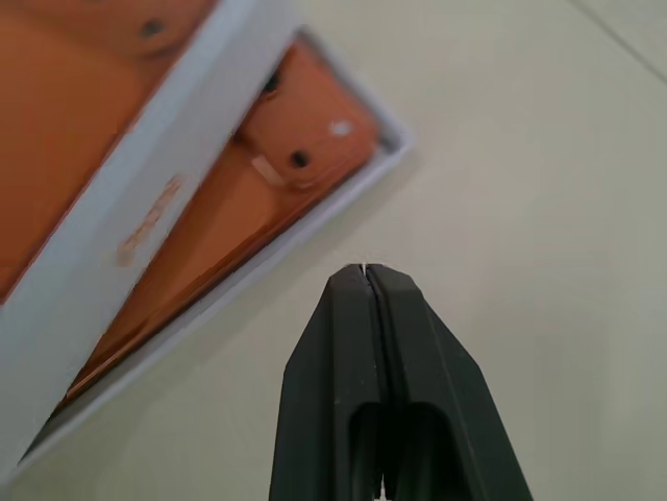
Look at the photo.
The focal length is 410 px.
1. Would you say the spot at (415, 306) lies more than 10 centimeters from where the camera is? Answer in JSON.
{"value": false}
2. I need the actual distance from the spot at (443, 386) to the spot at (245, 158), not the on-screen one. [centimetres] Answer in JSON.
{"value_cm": 11.6}
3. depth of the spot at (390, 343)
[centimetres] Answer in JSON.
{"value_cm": 6.7}
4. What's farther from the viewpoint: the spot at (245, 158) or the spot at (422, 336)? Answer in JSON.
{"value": "spot at (245, 158)"}
